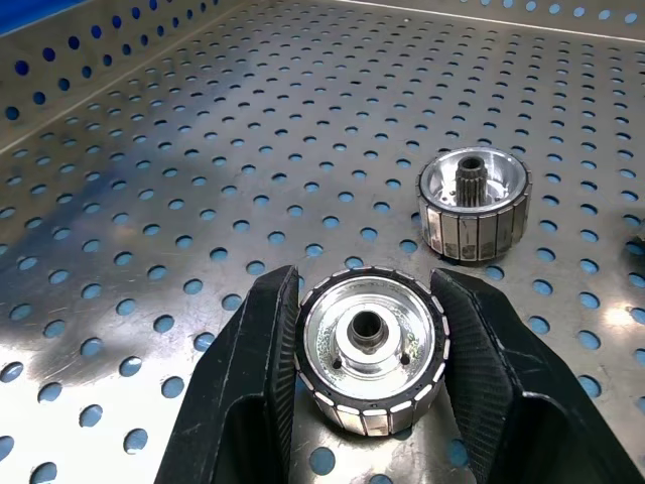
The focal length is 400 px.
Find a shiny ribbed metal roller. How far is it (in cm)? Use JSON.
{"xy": [474, 191], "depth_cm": 12.8}
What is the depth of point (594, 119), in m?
0.192
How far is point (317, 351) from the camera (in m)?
0.093
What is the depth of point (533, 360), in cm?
6.4
